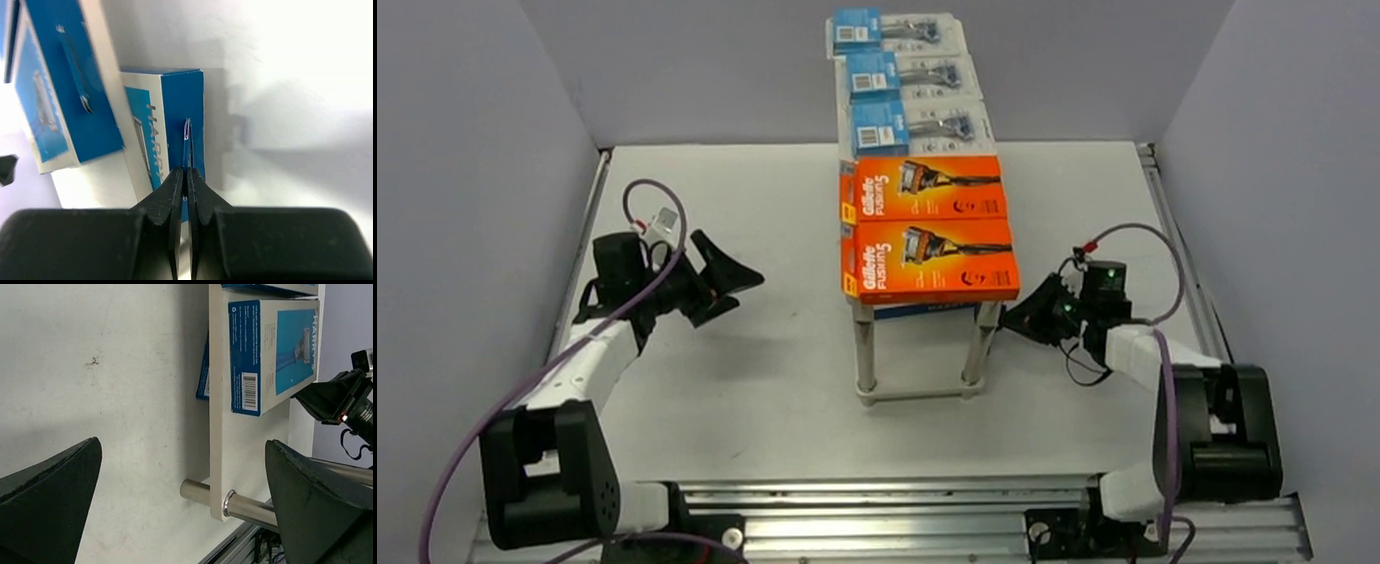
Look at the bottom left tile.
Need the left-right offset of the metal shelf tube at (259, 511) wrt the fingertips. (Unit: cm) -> right by 7.3cm
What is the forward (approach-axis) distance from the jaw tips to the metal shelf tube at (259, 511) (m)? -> around 0.043m
